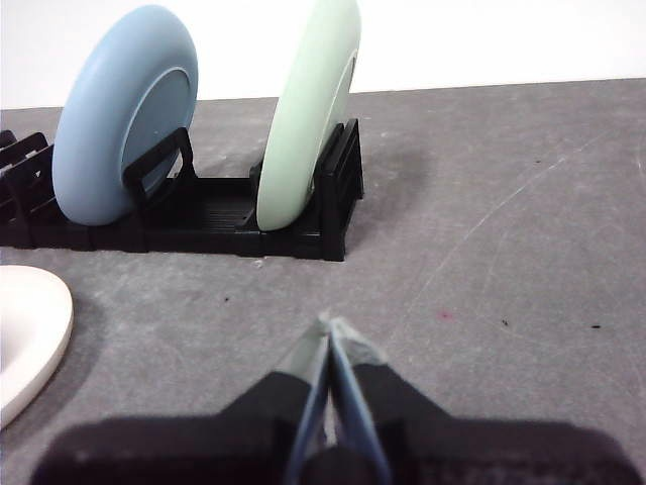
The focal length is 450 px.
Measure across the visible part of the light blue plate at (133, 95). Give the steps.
Actual span ≈ 18.1 cm
Opposite edges: (60, 206), (183, 25)
Span in pixels = √((183 − 60)² + (206 − 25)²) = 219 px
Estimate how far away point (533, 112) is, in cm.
59.6
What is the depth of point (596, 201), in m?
0.402
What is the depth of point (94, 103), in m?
0.312
